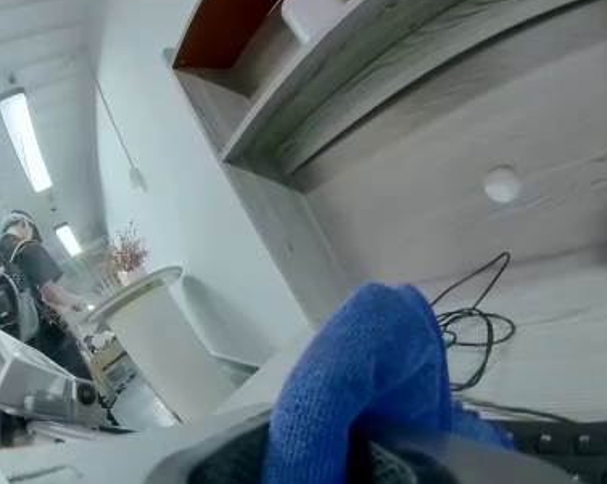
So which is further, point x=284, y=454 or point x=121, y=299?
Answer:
point x=121, y=299
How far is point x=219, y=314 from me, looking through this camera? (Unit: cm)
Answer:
122.4 cm
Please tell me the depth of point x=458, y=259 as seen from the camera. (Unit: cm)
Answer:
33.5 cm
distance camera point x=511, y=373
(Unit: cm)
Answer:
13.6 cm
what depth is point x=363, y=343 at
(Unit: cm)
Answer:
8.2 cm
